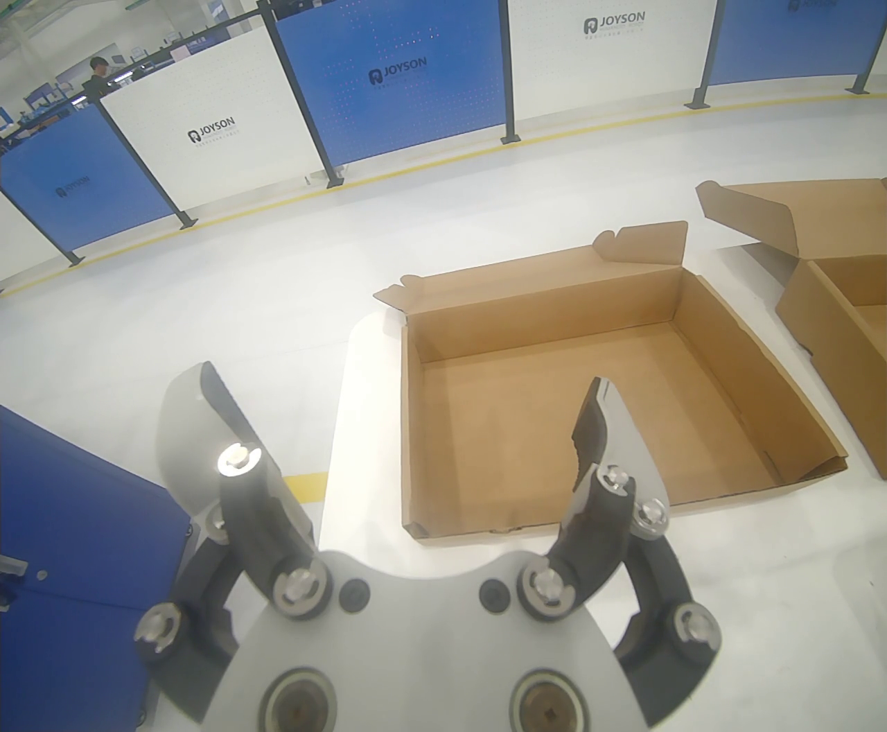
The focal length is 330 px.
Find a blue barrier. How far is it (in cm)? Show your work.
Location: (389, 75)
Endpoints: (302, 91), (500, 42)
Apparent size = √((500 − 302)² + (91 − 42)²) = 204 px
True size ≈ 143.8 cm
Distance = focal length × true size / apparent size = 330 × 143.8 / 204 = 232.6 cm
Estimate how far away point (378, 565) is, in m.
0.29
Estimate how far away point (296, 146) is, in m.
2.60
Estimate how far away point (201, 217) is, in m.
3.01
